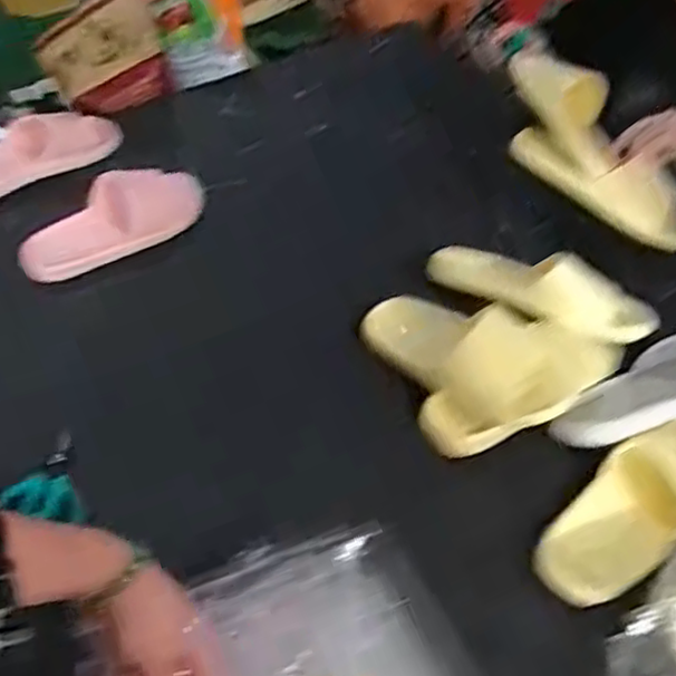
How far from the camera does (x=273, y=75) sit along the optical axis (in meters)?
1.127

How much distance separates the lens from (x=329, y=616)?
0.652 m

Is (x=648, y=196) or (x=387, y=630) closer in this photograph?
(x=387, y=630)

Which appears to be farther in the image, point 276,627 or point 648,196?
point 648,196

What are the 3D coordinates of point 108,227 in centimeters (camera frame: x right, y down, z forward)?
(-28.7, -13.8, 92.1)

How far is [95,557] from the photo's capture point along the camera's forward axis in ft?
1.599

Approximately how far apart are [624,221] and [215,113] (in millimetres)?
608

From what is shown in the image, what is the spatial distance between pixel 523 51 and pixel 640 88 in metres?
0.228

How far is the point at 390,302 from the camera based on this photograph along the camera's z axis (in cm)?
85.8

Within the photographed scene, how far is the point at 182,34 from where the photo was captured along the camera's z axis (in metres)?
1.137

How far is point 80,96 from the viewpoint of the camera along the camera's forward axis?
3.650 feet

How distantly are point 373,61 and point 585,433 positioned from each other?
674 mm

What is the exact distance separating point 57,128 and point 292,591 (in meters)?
0.684

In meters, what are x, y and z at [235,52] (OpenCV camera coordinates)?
(-0.166, -0.461, 1.200)

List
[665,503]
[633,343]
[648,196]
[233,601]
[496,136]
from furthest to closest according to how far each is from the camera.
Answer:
[496,136]
[648,196]
[633,343]
[665,503]
[233,601]

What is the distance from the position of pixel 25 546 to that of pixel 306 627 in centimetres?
27.6

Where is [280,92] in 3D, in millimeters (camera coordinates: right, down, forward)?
(-89, -378, 1141)

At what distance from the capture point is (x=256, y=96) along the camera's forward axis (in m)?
1.133

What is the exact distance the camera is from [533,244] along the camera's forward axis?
1.018 metres

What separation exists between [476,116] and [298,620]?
733mm

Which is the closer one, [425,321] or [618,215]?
[425,321]

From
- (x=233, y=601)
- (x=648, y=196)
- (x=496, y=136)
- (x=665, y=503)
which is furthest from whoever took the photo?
(x=496, y=136)

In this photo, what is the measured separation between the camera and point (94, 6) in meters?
1.017
